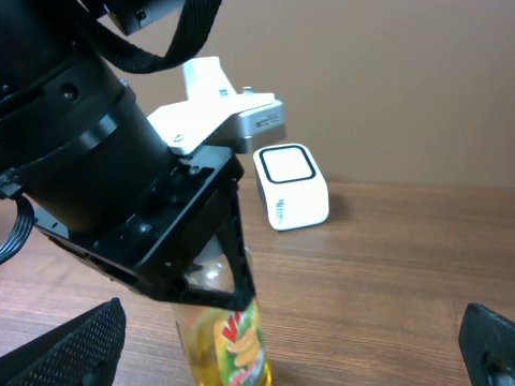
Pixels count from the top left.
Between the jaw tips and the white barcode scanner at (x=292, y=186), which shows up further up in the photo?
In the photo, the white barcode scanner at (x=292, y=186) appears further up.
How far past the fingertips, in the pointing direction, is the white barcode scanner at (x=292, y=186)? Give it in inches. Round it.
Something like 15 in.
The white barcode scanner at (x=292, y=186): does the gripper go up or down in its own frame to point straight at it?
Move down.
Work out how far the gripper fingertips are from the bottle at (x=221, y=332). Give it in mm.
Close to 136 mm.
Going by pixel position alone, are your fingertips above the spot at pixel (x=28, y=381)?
Yes.
